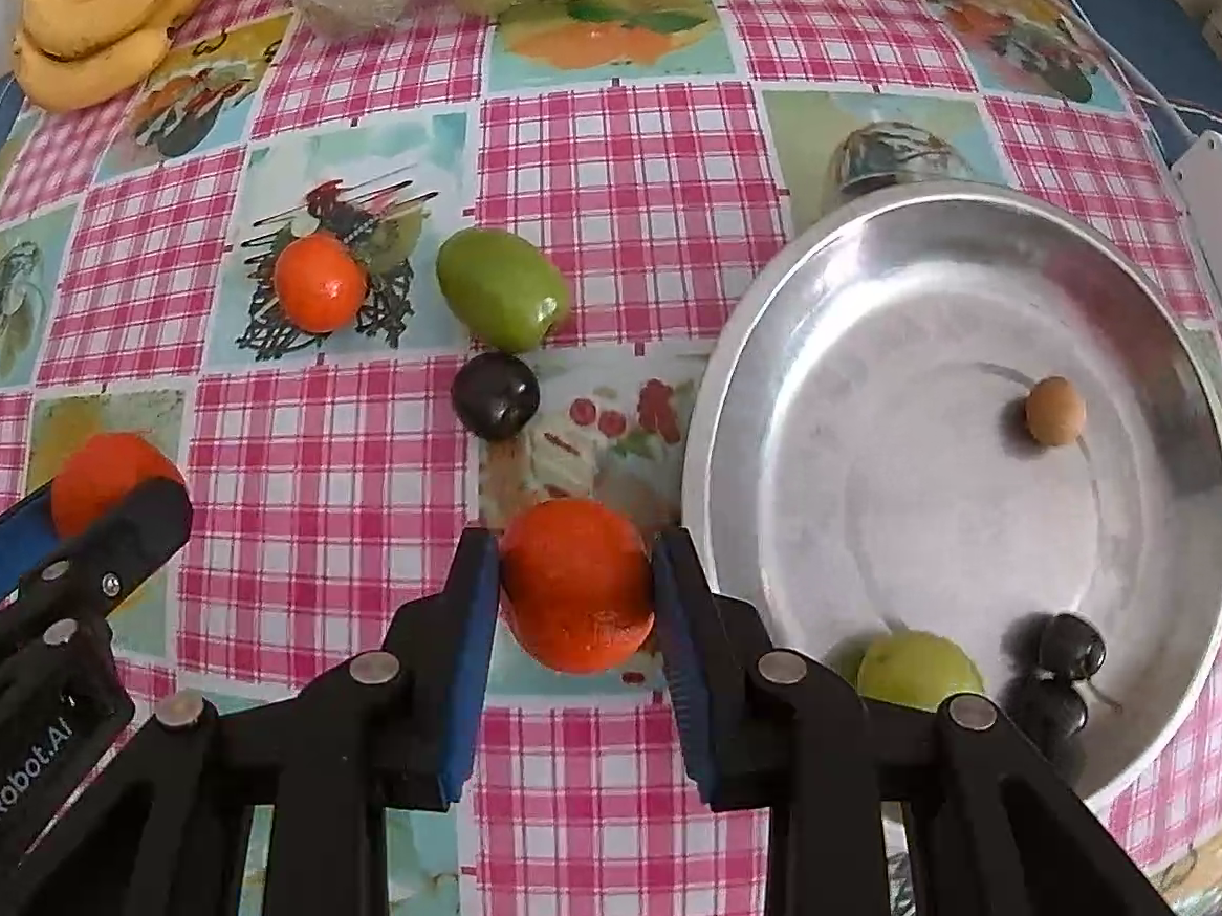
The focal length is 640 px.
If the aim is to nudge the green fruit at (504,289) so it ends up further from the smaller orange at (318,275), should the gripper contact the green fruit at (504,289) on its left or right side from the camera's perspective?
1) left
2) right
1

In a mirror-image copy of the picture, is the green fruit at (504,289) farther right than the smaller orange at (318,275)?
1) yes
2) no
2

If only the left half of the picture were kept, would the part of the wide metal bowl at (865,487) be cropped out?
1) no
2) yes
2

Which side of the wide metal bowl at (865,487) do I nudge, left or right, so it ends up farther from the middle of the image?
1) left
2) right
1

